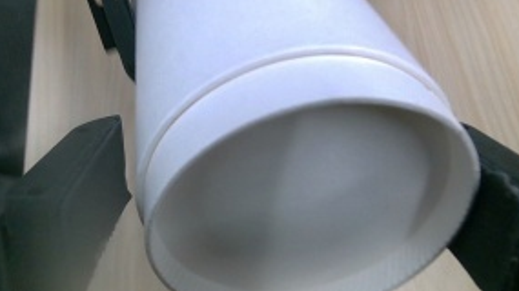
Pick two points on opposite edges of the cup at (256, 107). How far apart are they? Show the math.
True size ≈ 5.7 cm
Edge pixels: (135, 110), (448, 103)
Apparent size = √((448 − 135)² + (110 − 103)²) = 313 px
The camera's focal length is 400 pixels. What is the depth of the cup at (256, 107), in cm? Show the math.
Depth = focal length × true size ÷ apparent size = 400 × 5.7 ÷ 313 = 7.3 cm
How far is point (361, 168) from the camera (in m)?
0.076
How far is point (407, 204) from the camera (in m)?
0.081
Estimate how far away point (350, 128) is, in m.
0.072
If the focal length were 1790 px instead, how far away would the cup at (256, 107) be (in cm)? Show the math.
Depth = focal length × true size ÷ apparent size = 1790 × 5.7 ÷ 313 = 32.6 cm
